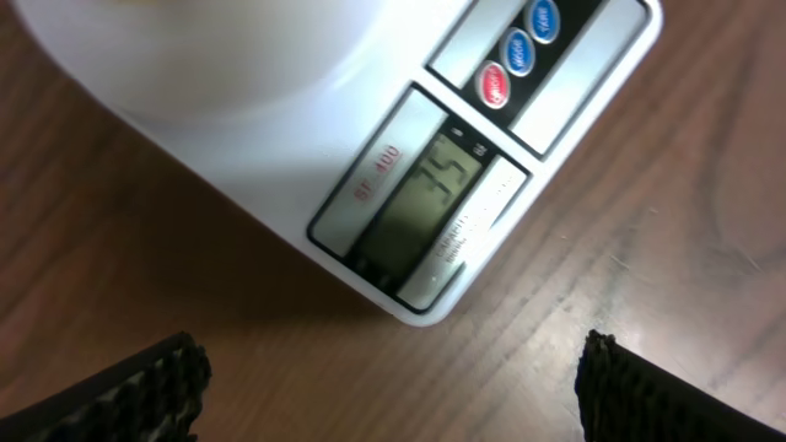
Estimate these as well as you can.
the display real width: 1.9cm
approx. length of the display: 5.2cm
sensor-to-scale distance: 14.1cm
